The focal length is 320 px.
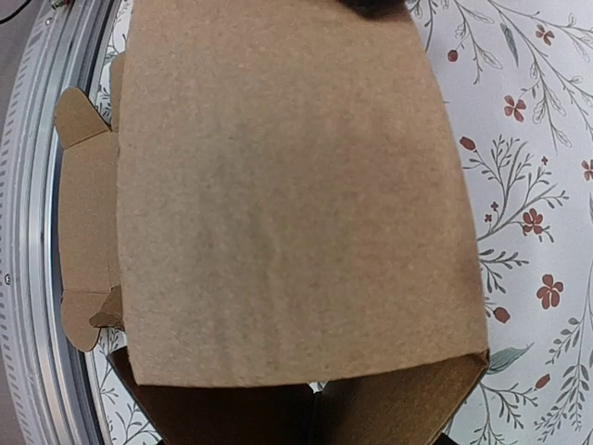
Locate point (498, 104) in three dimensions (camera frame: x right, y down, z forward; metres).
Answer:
(0.101, -0.059, 0.130)

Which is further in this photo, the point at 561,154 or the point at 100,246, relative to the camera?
the point at 100,246

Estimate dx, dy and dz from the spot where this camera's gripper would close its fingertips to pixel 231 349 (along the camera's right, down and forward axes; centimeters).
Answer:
(-1.1, -3.3, -4.9)

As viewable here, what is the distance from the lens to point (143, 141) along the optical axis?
4.9cm

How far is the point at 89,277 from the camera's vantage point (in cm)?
17.4

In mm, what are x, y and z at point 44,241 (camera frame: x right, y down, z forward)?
(-203, 17, 196)

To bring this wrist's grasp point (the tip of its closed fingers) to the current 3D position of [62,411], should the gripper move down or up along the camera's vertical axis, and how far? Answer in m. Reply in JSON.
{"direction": "down", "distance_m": 0.112}

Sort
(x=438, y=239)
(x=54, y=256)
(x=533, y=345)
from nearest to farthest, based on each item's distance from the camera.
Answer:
1. (x=438, y=239)
2. (x=533, y=345)
3. (x=54, y=256)

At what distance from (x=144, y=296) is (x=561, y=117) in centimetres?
19.3

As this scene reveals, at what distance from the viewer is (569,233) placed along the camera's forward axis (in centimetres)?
11.7

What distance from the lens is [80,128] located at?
0.175m

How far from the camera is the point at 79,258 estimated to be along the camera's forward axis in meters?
0.177

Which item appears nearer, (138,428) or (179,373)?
(179,373)

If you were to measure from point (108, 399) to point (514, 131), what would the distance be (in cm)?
30.0

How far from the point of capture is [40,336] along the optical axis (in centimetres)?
19.3

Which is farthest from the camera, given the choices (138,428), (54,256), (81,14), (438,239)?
(81,14)

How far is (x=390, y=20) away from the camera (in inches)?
1.73

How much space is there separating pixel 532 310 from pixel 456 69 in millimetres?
127

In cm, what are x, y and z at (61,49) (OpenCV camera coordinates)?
(-22.9, -16.6, 21.5)

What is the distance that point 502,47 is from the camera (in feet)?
0.427

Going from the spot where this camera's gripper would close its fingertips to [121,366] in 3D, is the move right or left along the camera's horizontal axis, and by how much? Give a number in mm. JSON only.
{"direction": "left", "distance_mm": 36}

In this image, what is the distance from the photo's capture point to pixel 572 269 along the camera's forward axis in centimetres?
11.6

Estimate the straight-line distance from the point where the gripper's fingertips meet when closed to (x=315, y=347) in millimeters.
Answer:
62

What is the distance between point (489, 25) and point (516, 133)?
0.067 metres

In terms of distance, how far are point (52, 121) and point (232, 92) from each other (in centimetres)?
26.2

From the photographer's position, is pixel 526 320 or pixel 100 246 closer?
pixel 526 320

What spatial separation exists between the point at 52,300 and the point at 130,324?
22.3 cm
